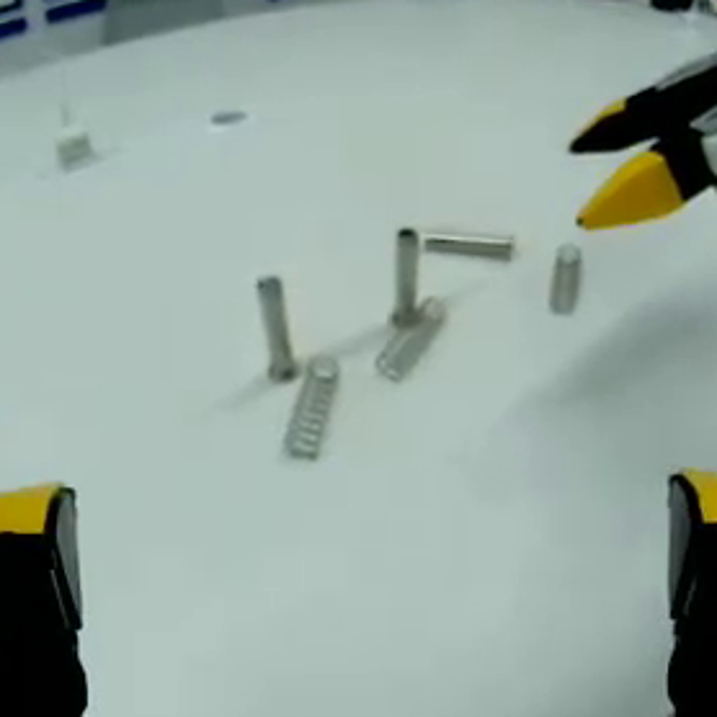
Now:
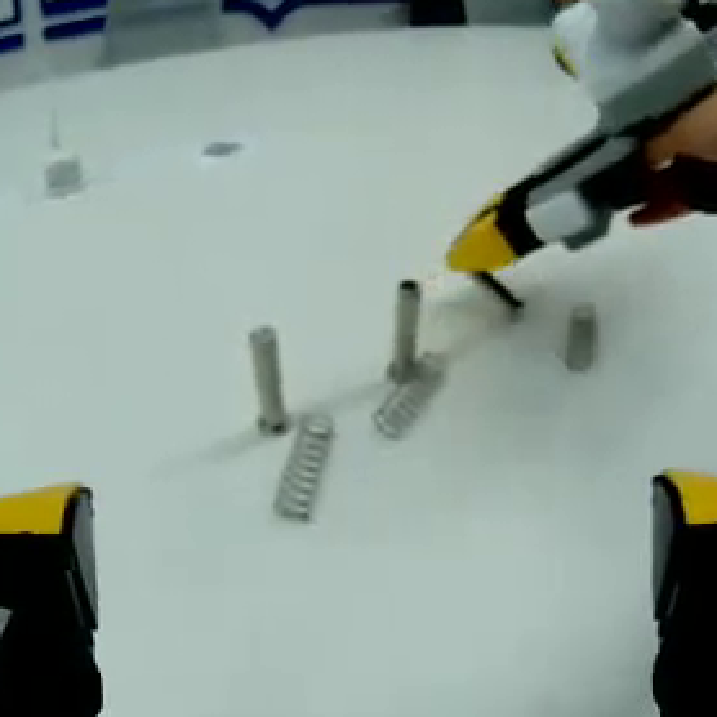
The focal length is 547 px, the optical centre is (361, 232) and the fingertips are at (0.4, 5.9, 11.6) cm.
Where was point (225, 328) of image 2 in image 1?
[233, 281]
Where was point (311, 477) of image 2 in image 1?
[318, 419]
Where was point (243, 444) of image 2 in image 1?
[254, 391]
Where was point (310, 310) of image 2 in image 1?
[315, 262]
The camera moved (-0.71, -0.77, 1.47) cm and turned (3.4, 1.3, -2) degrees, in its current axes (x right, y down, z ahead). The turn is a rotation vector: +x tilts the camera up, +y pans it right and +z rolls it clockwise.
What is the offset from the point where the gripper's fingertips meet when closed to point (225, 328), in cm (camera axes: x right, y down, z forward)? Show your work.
In image 1: (233, 281)
Lens distortion: too large to triangulate
Depth ≈ 31.9 cm
Right of the camera ≈ -8.2 cm
Down from the camera ≈ 5.8 cm
From the fingertips = (right, down, depth) - fingertips = (-8.2, 5.8, 31.9) - (0.4, 5.9, 11.6) = (-8.6, -0.1, 20.3) cm
Between the fingers? no
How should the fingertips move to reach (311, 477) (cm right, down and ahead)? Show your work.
In image 1: (318, 419)
Lens distortion: too large to triangulate
Depth ≈ 22.7 cm
Right of the camera ≈ -2.3 cm
Down from the camera ≈ 11.0 cm
From the fingertips = (right, down, depth) - fingertips = (-2.3, 11.0, 22.7) - (0.4, 5.9, 11.6) = (-2.7, 5.1, 11.1) cm
Between the fingers? no
